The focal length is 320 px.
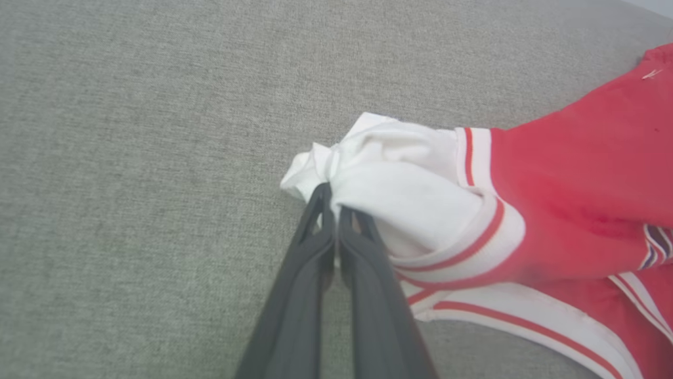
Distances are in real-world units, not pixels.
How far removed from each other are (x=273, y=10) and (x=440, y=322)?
0.21 metres

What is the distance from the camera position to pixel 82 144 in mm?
145

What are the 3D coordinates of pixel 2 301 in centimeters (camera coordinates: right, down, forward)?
(-12.4, 4.2, 12.0)

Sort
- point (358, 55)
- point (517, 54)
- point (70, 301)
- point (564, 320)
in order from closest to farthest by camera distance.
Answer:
point (70, 301), point (564, 320), point (358, 55), point (517, 54)

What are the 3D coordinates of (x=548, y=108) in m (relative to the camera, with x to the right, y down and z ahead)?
(0.148, -0.056, 0.213)

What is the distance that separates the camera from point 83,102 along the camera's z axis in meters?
0.15

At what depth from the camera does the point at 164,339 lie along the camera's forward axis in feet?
0.42

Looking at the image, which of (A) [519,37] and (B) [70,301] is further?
(A) [519,37]

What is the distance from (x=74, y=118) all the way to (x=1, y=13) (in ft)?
0.33

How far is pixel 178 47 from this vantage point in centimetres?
18.0

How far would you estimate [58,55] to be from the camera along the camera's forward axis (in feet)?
0.54

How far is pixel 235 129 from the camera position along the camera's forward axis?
0.16 m

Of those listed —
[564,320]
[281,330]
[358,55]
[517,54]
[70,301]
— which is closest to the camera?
[281,330]

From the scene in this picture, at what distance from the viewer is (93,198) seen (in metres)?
0.14

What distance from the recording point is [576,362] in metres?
0.15

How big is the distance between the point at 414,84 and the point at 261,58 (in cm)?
9.6

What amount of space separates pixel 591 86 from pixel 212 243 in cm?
29.1

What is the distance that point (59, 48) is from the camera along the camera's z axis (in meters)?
0.17

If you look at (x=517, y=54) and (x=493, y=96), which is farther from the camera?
(x=517, y=54)

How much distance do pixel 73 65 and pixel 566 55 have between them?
0.34 m

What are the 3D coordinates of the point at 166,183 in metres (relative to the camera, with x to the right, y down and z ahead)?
(-0.076, -0.003, 0.146)

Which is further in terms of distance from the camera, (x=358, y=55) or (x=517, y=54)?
(x=517, y=54)
